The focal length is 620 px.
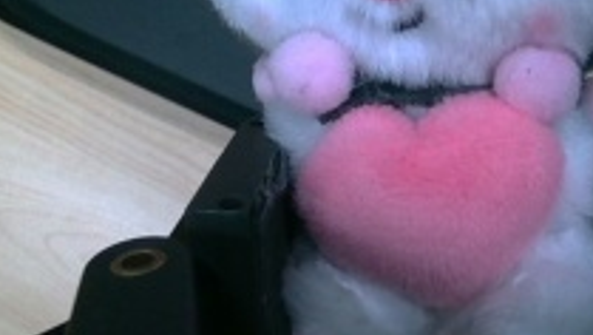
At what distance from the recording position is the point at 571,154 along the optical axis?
82 mm

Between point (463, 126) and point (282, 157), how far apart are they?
2.7cm

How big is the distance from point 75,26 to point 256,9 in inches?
10.87

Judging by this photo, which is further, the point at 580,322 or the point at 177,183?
the point at 177,183

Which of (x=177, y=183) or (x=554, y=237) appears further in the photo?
(x=177, y=183)

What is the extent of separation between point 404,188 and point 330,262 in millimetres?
17

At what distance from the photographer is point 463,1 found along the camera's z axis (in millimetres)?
70

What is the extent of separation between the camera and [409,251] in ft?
0.250

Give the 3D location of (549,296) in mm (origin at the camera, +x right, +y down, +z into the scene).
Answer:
(32, 16, 75)

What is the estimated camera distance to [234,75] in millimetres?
312

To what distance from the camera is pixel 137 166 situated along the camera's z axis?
1.065 ft

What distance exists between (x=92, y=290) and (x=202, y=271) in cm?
1.3

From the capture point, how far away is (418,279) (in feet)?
0.255

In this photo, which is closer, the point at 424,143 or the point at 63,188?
the point at 424,143

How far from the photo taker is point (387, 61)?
0.077 metres

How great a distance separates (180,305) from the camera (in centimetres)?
6.5

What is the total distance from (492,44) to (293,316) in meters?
0.046

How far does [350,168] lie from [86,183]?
0.901 ft

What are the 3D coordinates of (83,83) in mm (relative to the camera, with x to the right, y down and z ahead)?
(-105, -43, 329)

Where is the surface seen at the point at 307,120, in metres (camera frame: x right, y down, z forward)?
(0.002, -0.006, 0.085)

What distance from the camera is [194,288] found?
0.226 feet
